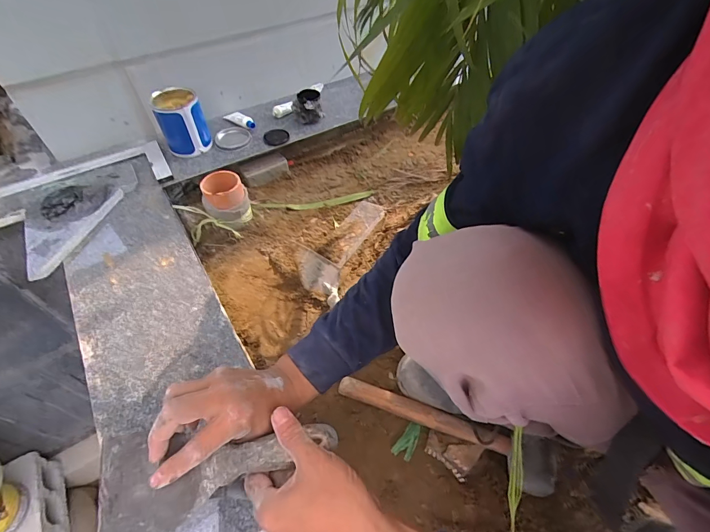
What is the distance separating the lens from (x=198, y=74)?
95.5 centimetres

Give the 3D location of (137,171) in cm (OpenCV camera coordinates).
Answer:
(-50.9, -22.2, 83.1)

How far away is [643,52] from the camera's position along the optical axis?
0.161m

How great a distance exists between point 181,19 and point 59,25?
0.323m

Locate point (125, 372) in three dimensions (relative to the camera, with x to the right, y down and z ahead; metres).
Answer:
(-0.348, 0.162, 0.539)

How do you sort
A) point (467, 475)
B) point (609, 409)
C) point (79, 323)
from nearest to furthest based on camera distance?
point (609, 409) < point (467, 475) < point (79, 323)

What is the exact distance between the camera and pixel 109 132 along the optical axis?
871 millimetres

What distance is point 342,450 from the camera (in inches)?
22.05

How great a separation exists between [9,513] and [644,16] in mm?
1711

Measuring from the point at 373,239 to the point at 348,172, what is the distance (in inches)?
11.80

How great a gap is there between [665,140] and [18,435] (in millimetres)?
1719

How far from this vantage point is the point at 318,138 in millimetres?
1025

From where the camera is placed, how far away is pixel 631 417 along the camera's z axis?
0.288 meters

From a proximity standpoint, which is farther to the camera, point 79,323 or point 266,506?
point 79,323

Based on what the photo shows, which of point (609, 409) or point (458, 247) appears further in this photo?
point (609, 409)

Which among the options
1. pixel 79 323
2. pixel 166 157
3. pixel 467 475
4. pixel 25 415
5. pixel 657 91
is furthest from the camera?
pixel 25 415

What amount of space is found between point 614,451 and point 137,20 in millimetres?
1063

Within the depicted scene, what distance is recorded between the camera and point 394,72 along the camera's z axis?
0.341m

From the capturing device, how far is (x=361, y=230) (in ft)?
2.668

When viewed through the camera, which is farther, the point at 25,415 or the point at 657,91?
the point at 25,415

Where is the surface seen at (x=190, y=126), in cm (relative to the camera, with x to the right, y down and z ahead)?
(-37.9, -32.1, 81.6)

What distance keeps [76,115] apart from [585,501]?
1.225 m

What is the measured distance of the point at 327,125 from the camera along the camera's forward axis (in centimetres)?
99.6
